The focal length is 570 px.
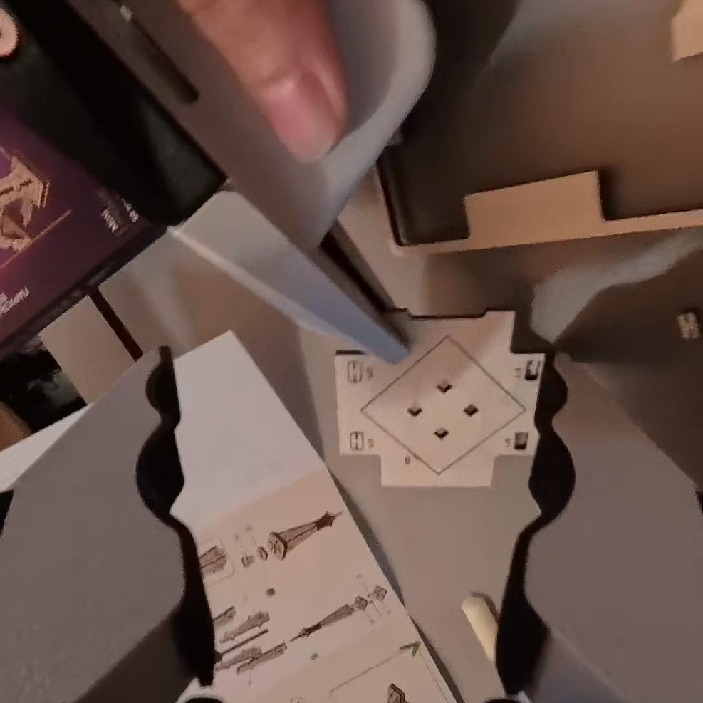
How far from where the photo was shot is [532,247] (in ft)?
0.474

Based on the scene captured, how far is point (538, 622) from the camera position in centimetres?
6.6

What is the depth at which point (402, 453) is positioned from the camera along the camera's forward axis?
0.165 meters

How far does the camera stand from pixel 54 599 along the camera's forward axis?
0.069 m

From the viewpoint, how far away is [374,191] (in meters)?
0.172

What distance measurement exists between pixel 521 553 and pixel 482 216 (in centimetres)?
9.3

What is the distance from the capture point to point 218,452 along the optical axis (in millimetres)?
236

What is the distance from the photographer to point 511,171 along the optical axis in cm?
14.0

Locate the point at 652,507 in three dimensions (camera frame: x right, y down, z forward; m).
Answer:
(0.045, 0.024, 0.084)

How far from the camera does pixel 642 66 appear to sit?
0.113 metres

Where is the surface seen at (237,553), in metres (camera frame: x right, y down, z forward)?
(-0.052, 0.094, 0.255)

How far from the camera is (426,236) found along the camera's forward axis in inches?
6.49

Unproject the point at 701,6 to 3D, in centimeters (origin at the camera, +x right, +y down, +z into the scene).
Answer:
(5.8, -5.7, 10.2)

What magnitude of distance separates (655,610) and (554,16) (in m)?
0.111
